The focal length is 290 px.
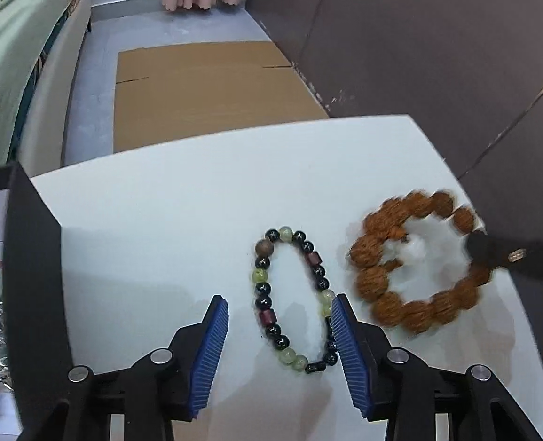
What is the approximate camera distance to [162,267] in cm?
14.4

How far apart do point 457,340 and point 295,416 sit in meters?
0.123

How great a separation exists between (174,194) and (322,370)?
13.0 centimetres

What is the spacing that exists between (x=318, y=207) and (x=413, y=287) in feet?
0.273

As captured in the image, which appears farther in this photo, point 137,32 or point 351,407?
point 137,32

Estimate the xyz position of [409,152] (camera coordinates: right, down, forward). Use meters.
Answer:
(0.123, -0.062, 0.234)

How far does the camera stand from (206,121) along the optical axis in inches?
32.54

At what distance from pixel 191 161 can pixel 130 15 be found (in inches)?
62.93

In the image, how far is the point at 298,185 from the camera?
0.620 ft

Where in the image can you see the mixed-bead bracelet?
(295, 300)

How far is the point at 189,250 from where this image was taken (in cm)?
15.2

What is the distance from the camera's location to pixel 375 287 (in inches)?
5.89

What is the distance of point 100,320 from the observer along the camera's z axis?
0.399ft

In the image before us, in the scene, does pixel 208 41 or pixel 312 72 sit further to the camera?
pixel 208 41

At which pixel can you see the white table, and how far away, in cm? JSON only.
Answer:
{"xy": [184, 220], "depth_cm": 15.9}

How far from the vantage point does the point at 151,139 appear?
0.753 m

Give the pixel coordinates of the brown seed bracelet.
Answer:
[414, 264]

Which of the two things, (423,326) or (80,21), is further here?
(80,21)

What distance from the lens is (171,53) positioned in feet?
3.233

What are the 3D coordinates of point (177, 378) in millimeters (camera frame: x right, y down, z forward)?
(-26, 44, 69)
